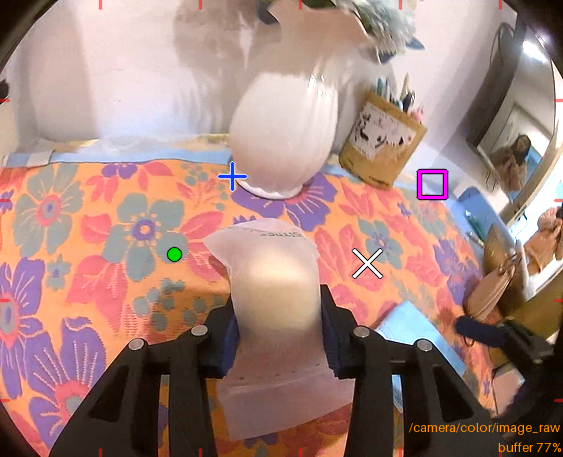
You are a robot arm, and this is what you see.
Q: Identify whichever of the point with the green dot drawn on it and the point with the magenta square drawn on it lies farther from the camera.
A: the point with the magenta square drawn on it
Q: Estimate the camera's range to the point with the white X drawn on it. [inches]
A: 7.4 inches
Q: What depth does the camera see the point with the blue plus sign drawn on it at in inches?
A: 8.0 inches
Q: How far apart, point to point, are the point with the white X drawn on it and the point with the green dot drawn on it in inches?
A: 6.4 inches
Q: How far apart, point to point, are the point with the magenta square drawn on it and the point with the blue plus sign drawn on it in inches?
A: 20.9 inches
